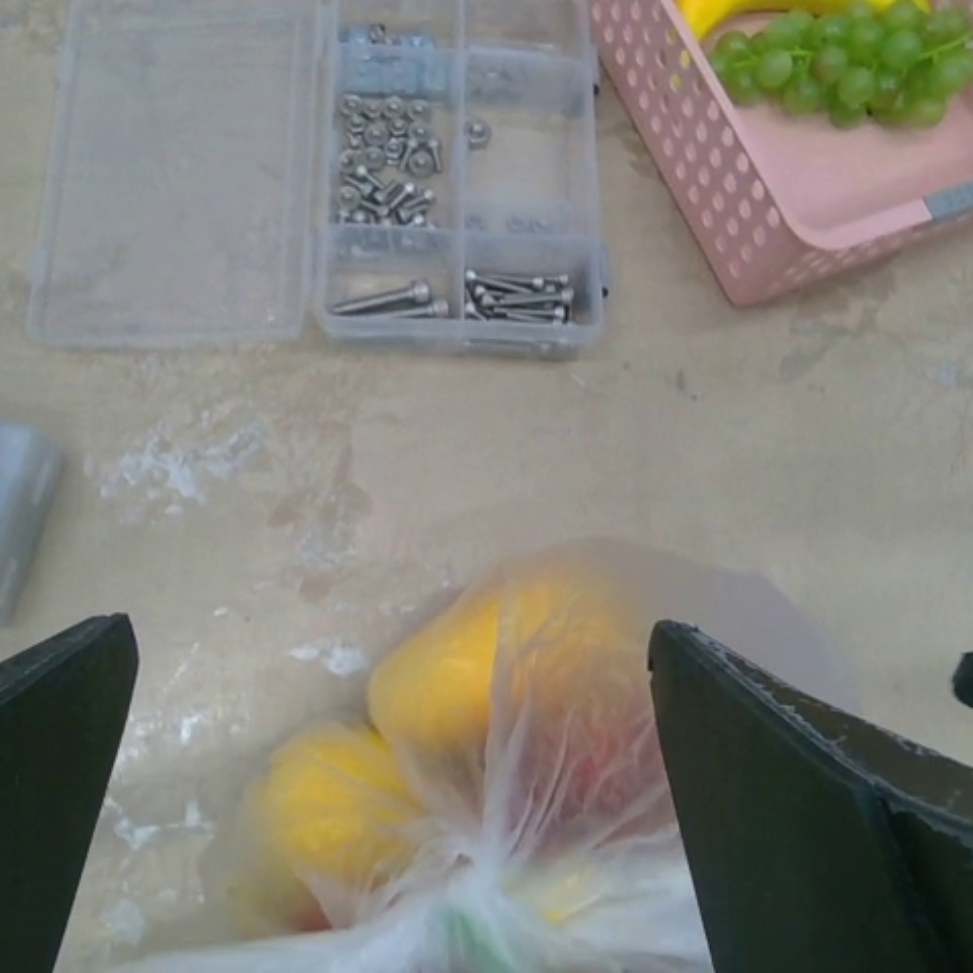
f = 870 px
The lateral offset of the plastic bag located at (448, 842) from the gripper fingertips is 12 mm to the right.
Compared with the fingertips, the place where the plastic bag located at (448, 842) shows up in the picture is lower.
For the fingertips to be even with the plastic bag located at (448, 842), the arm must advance 14 mm.
